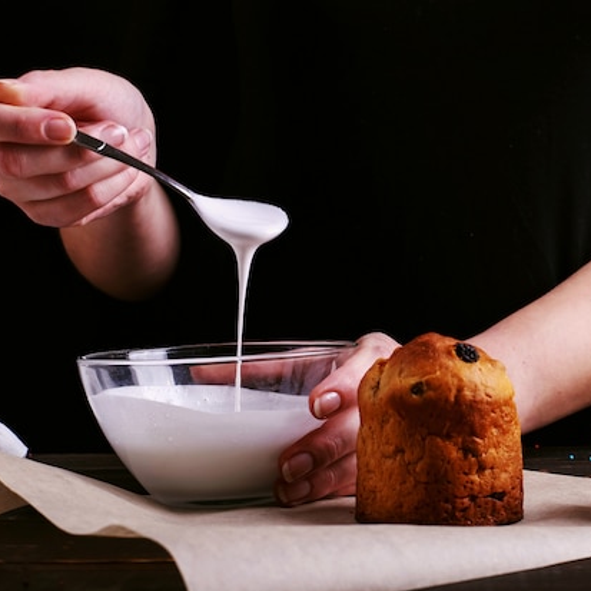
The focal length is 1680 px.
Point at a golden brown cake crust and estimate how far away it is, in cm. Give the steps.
Pixel: (438, 438)
Edge pixels: (425, 334), (450, 524)
Size in pixels = √((450 − 425)² + (524 − 334)²) = 192 px
Real size ≈ 10.2 cm
Depth = focal length × real size ÷ size in pixels = 1680 × 10.2 ÷ 192 = 89.2 cm
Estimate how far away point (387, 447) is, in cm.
90.1
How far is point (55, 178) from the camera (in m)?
1.046
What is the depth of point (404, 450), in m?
0.897
